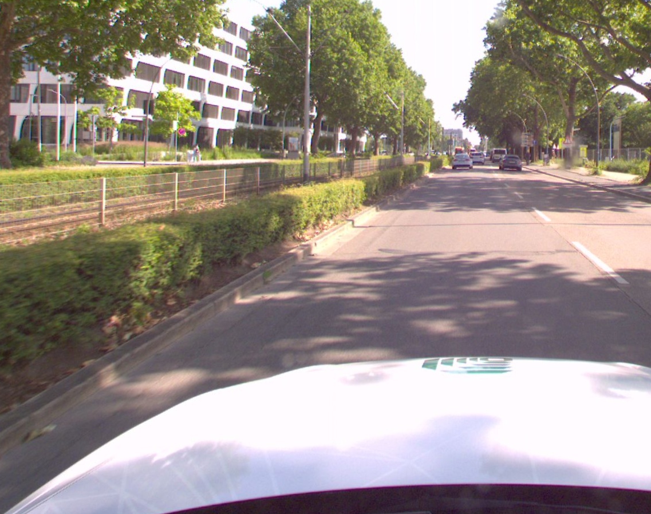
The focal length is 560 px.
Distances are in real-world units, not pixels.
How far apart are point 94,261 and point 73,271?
216 mm

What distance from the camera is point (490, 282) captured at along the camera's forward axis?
658 cm

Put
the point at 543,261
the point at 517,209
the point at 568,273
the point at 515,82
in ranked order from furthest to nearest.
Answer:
the point at 515,82 → the point at 517,209 → the point at 543,261 → the point at 568,273

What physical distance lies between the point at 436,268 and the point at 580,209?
9296 millimetres

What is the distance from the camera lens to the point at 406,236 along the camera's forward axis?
1048 centimetres

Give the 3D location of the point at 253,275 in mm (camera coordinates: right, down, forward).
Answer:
(-779, 186, 7218)

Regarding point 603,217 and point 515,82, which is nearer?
point 603,217

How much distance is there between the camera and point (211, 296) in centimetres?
623

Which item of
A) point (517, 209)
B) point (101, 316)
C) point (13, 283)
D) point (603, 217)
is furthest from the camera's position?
point (517, 209)

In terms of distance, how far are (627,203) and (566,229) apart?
8130mm

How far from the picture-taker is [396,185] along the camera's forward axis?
21015mm

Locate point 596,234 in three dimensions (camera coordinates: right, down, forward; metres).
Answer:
(5.12, -0.31, 9.84)

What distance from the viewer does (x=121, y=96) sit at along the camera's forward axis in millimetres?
59632

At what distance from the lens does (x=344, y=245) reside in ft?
32.4

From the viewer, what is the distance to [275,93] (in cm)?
7128

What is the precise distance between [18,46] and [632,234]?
1158 inches

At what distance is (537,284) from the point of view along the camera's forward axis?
6.28m

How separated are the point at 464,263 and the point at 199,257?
3.54 meters

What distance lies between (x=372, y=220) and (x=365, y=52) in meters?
65.4

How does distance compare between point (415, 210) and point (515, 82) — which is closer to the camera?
point (415, 210)

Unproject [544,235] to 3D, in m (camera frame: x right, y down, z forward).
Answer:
(4.07, -0.31, 9.85)

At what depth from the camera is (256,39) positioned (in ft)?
240

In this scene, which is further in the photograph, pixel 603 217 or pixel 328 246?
pixel 603 217
